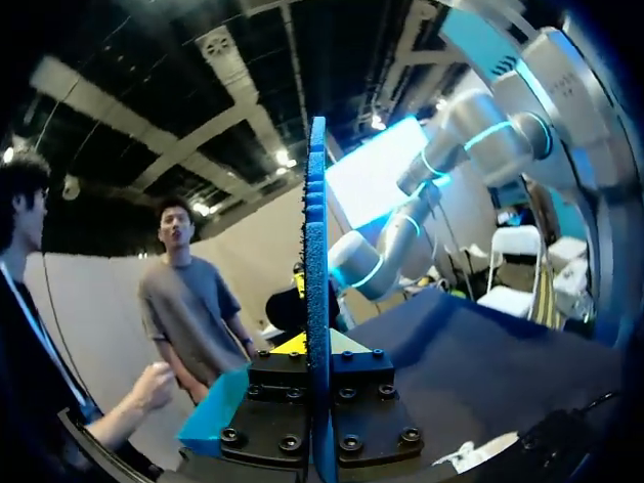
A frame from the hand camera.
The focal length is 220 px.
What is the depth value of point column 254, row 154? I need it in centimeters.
467.9 centimeters
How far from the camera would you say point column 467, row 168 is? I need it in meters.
2.038 meters
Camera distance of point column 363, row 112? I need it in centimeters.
471.1 centimeters
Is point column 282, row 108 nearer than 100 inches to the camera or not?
no
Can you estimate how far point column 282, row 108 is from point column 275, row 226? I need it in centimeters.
277.4 centimeters
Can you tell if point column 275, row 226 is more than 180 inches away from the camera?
no
